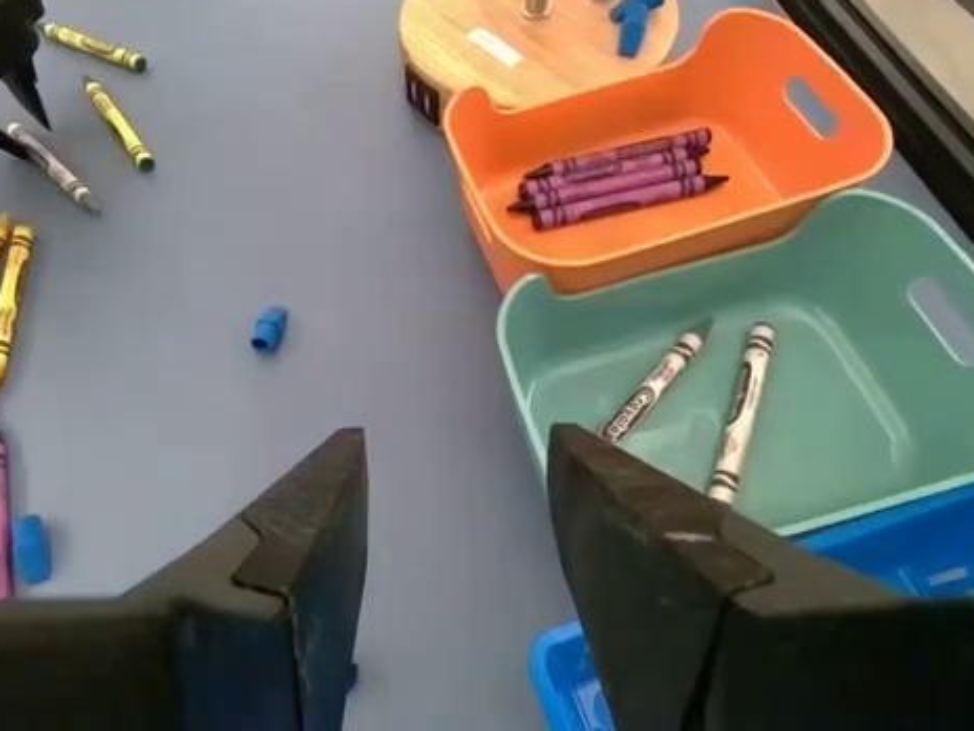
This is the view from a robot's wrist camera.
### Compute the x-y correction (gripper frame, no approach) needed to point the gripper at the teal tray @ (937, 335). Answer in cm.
right 17.8, then down 2.2

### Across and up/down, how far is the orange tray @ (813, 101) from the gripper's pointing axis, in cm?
right 16.4, then up 5.3

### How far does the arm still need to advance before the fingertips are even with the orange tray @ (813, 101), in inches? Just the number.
8.0

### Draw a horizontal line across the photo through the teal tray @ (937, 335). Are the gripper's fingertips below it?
yes

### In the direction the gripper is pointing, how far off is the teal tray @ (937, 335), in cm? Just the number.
12.5

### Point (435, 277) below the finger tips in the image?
no

